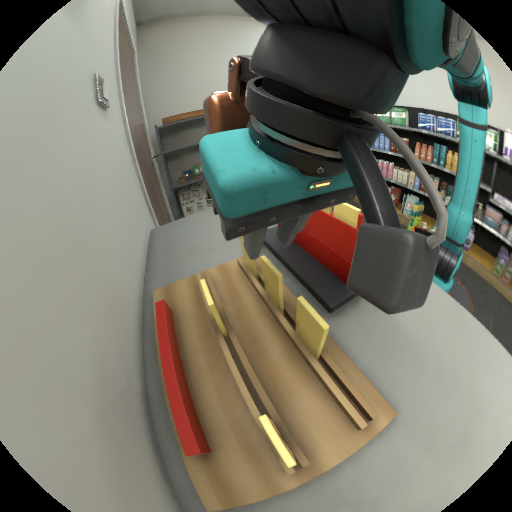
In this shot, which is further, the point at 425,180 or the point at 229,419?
the point at 229,419

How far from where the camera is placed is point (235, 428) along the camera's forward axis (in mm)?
136

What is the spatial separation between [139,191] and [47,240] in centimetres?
56.4

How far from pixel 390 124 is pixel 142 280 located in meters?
2.659

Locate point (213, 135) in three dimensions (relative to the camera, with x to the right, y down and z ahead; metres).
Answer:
(-0.023, -0.064, 0.086)

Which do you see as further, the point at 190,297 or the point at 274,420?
the point at 190,297

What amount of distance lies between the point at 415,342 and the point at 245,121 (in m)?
0.327

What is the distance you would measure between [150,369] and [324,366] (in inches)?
8.96

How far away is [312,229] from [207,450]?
1.082 ft

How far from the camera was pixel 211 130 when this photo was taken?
133 mm

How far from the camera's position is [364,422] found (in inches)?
4.30

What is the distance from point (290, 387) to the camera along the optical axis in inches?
6.65

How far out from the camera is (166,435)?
0.130 meters

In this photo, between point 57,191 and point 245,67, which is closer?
point 245,67

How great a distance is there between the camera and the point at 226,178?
7.3 centimetres

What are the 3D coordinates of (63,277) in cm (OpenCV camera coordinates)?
(-19.2, 2.1, 11.9)

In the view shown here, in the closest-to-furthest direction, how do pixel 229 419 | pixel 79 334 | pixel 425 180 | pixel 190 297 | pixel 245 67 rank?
1. pixel 425 180
2. pixel 245 67
3. pixel 79 334
4. pixel 229 419
5. pixel 190 297

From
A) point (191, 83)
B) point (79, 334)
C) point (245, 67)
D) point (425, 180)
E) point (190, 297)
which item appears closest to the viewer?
point (425, 180)

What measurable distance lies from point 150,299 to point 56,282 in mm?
218

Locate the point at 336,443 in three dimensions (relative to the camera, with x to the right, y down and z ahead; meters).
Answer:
(0.078, 0.181, 0.107)

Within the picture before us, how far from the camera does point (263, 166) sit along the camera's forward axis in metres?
0.078

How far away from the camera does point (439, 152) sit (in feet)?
3.562

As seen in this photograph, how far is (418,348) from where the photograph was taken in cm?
16.8
